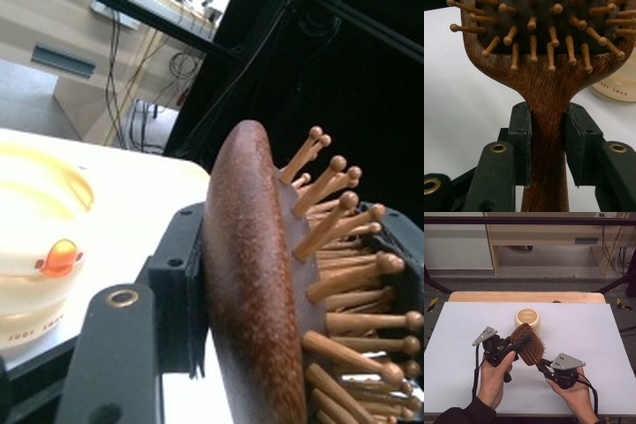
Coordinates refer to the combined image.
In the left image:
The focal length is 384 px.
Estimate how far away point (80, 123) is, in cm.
179.2
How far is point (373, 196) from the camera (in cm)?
131.8
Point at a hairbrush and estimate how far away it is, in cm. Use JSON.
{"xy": [251, 272], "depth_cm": 7.1}
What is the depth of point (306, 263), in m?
0.092
